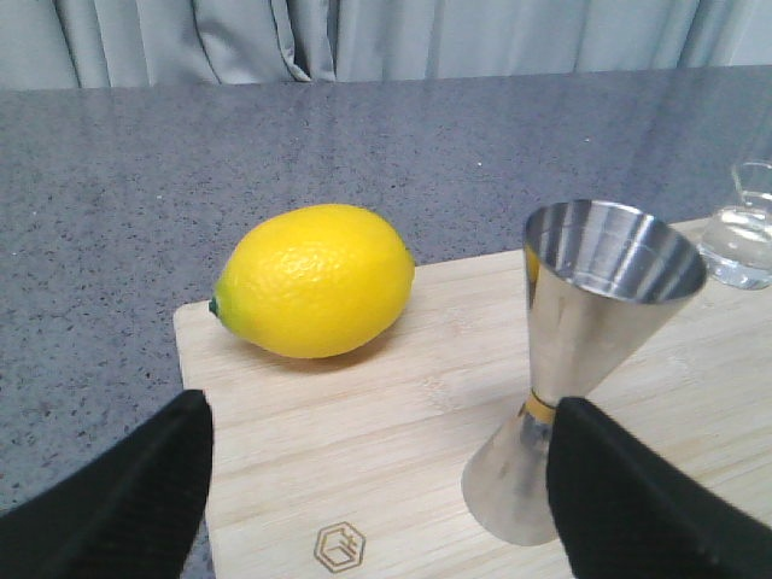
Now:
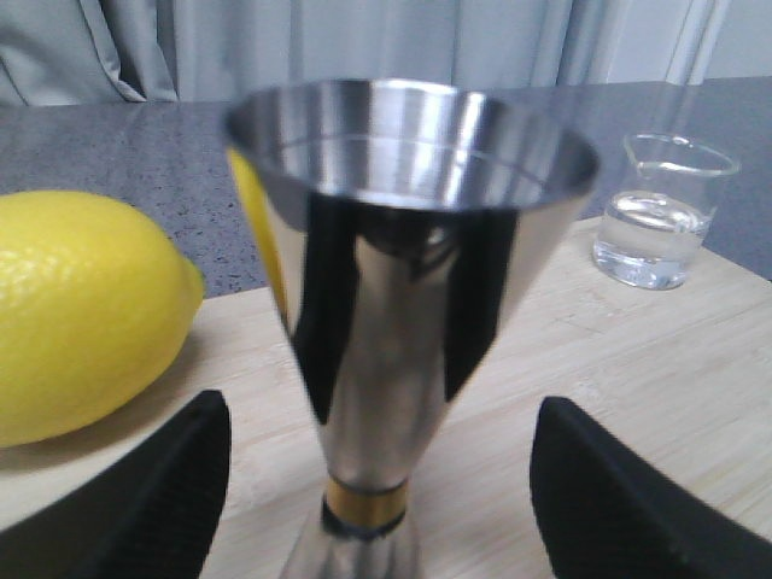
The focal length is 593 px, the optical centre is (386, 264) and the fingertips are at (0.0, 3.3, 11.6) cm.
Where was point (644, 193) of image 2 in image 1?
[746, 208]
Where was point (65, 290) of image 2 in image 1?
[360, 274]
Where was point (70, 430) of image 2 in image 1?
[345, 351]
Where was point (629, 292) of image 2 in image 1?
[722, 290]
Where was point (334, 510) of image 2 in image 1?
[531, 413]
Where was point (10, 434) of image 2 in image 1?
[316, 352]
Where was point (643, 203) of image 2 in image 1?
[744, 216]
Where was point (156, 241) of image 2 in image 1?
[396, 241]
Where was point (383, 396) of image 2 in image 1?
[571, 371]
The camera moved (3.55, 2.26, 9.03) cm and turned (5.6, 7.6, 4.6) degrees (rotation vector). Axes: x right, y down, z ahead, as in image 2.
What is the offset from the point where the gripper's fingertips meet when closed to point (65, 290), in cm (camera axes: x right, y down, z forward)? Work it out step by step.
In image 1: (360, 274)
Lens distortion: small
Without the rotation = (360, 274) rotated by (-5.6, -7.6, -4.6) degrees = (283, 338)
Disparity in x = 283 - 65 = 218 px
Pixels from centre = 283 - 386 = -103 px
Depth = (focal length * move right - pixels from centre * move ahead) / disparity = (593 * 3.55 - (-103) * 9.03) / 218 = (2105.15 - (-930.09)) / 218 = 3035.24 / 218 = 13.9 cm
Right of the camera = (x - centre x) * depth / focal length = (65 - 386) * 13.9 / 593 = -7.5 cm
Down from the camera = (y - centre y) * depth / focal length = (290 - 264) * 13.9 / 593 = 0.6 cm
Offset = (right, down, depth) - fingertips = (-7.5, 0.6, 13.9) - (0.0, 3.3, 11.6) = (-7.5, -2.7, 2.3) cm
Between the fingers? no
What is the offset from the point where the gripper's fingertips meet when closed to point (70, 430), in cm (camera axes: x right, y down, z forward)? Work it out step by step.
In image 1: (345, 351)
Lens distortion: small
Without the rotation = (345, 351) rotated by (-5.6, -7.6, -4.6) degrees = (273, 420)
Disparity in x = 273 - 70 = 203 px
Pixels from centre = 273 - 386 = -113 px
Depth = (focal length * move right - pixels from centre * move ahead) / disparity = (593 * 3.55 - (-113) * 9.03) / 203 = (2105.15 - (-1020.39)) / 203 = 3125.54 / 203 = 15.4 cm
Right of the camera ~ -8.1 cm
Down from the camera ~ 4.2 cm
Offset = (right, down, depth) - fingertips = (-8.1, 4.2, 15.4) - (0.0, 3.3, 11.6) = (-8.1, 0.9, 3.8) cm
Between the fingers? no
